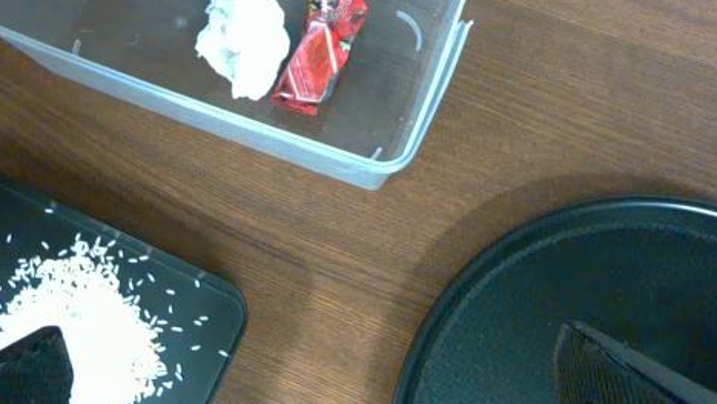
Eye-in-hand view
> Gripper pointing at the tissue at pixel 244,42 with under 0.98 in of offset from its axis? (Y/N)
N.
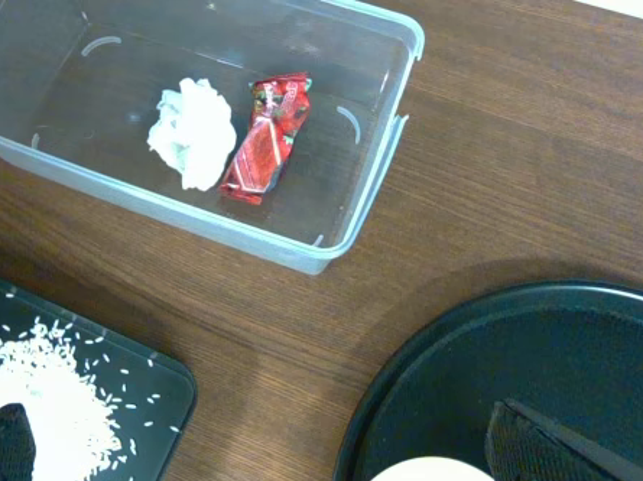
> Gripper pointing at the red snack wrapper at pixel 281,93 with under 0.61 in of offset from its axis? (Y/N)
N.
